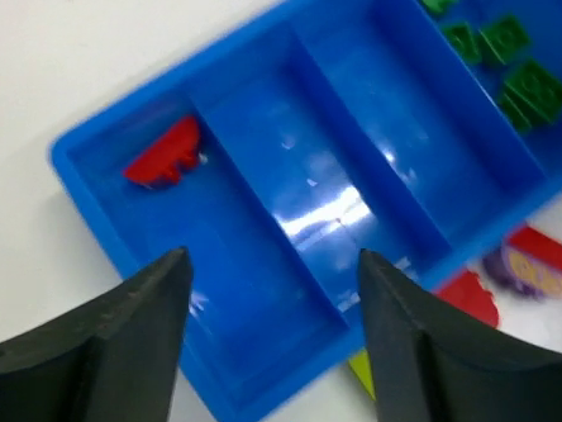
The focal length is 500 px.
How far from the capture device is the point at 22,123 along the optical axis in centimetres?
37.4

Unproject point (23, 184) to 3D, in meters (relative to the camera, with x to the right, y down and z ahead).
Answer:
(-0.190, -0.020, 0.368)

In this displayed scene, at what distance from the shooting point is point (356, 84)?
0.38 meters

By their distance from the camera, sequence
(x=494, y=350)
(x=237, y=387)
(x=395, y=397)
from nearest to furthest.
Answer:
(x=494, y=350), (x=395, y=397), (x=237, y=387)

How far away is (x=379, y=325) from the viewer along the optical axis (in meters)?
0.11

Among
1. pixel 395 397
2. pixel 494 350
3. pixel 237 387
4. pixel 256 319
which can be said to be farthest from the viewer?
pixel 256 319

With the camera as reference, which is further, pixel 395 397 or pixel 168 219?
pixel 168 219

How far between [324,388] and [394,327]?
0.28 meters

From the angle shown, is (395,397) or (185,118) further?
(185,118)

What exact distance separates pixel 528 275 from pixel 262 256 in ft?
0.62

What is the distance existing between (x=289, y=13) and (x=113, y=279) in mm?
221

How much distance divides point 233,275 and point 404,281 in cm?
25.9

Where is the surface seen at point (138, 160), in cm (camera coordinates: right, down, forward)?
(-9.7, -3.5, 33.9)

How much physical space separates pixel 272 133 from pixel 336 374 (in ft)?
0.60

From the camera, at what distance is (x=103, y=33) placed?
0.39 meters

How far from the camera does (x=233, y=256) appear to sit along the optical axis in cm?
36.4

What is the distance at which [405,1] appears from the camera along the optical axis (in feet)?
1.11

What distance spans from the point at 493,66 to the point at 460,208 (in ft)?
0.38

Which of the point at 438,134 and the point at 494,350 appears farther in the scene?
the point at 438,134

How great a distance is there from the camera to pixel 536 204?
0.30 m

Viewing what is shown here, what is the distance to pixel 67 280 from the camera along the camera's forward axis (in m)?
0.36

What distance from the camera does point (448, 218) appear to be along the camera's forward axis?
372mm

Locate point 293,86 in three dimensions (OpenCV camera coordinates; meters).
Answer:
(0.009, -0.096, 0.381)
